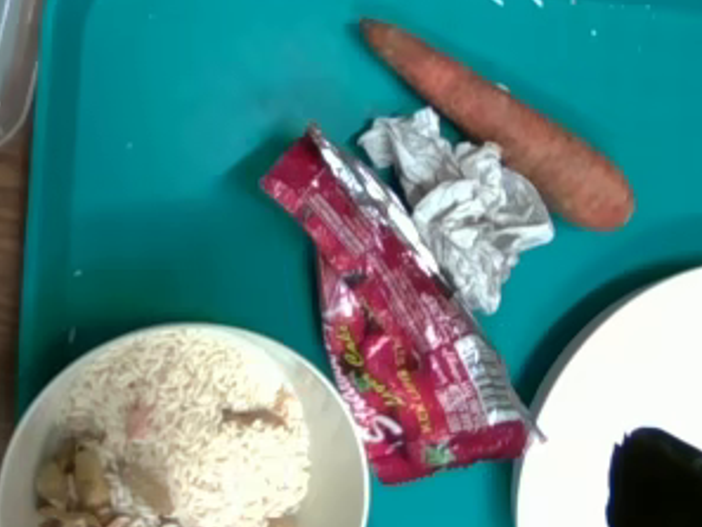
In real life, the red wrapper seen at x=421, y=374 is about 5in long.
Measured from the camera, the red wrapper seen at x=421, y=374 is 11in away.
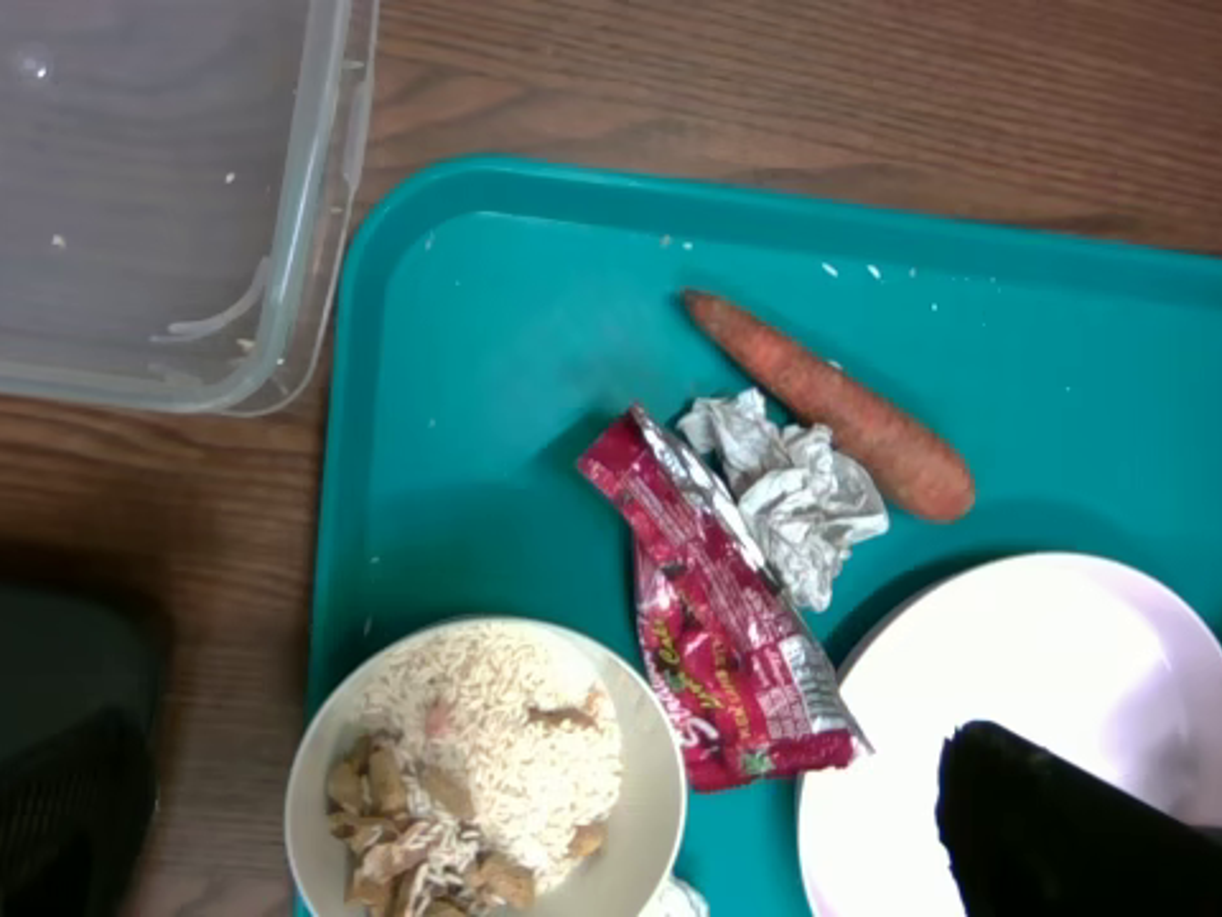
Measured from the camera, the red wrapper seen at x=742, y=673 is 11in away.
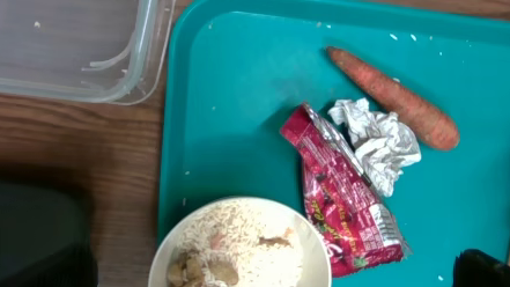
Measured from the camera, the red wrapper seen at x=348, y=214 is 11in away.
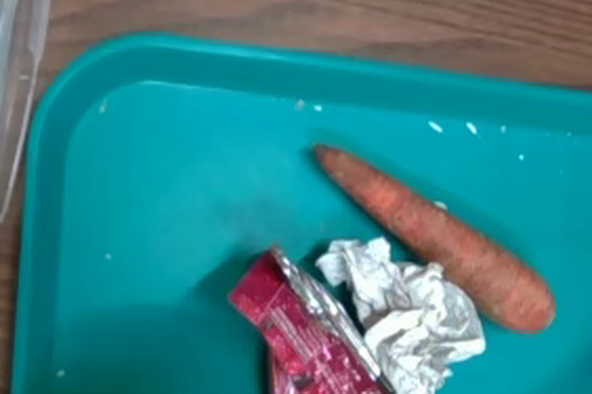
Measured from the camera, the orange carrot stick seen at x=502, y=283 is 11in away.
